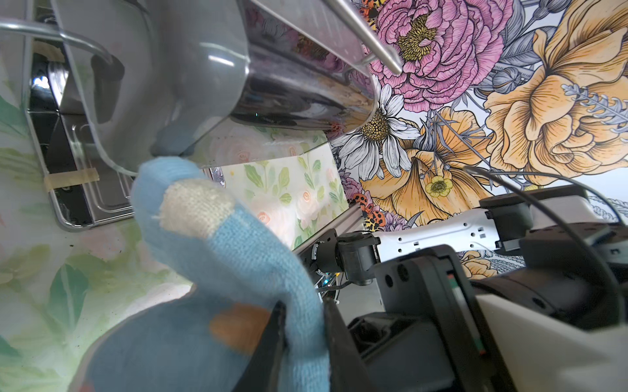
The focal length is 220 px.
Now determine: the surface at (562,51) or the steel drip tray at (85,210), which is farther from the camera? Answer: surface at (562,51)
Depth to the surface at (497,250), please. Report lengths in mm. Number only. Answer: 358
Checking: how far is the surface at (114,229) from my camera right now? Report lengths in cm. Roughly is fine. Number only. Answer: 24
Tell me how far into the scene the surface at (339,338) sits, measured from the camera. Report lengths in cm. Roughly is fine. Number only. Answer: 7
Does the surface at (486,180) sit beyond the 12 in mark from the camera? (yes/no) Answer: yes
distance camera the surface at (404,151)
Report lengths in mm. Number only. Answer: 657
